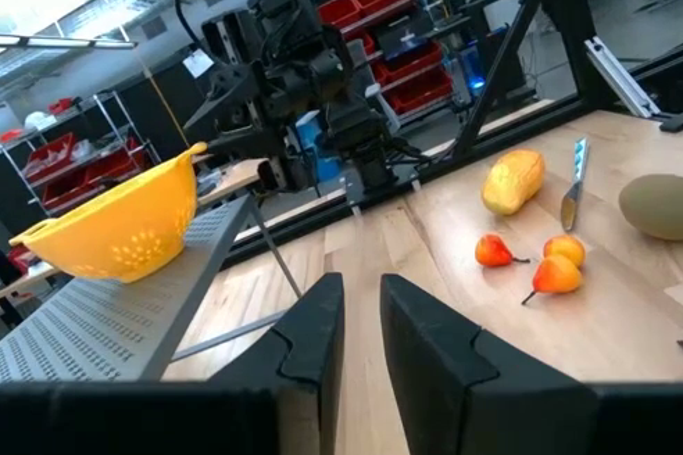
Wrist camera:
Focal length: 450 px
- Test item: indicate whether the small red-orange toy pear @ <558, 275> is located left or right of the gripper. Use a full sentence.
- With respect to the fingers, the small red-orange toy pear @ <558, 275> is located on the right.
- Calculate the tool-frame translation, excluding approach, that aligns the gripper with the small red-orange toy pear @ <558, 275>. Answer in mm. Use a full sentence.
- The in-plane displacement from the gripper axis to the small red-orange toy pear @ <558, 275> amounts to 178 mm to the right and 109 mm down.
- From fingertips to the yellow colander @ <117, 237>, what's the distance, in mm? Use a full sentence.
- Right now, the yellow colander @ <117, 237> is 288 mm from the gripper tips.
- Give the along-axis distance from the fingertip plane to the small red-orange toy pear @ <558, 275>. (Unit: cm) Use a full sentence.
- Only counting the approach direction, the small red-orange toy pear @ <558, 275> is forward of the fingertip plane by 22.5 cm.
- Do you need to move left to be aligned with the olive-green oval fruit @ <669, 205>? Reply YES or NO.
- NO.
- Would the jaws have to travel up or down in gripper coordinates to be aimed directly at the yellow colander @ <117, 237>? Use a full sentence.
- In the end effector's frame, pointing straight at the yellow colander @ <117, 237> requires the gripper to move down.
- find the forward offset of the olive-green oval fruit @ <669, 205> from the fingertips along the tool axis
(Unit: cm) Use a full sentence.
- The axial distance from the jaws to the olive-green oval fruit @ <669, 205> is 23.4 cm.
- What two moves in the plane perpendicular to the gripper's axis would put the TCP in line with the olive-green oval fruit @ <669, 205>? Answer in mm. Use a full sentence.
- To center the olive-green oval fruit @ <669, 205> on the tool axis, the gripper moves 260 mm to the right and 53 mm down.
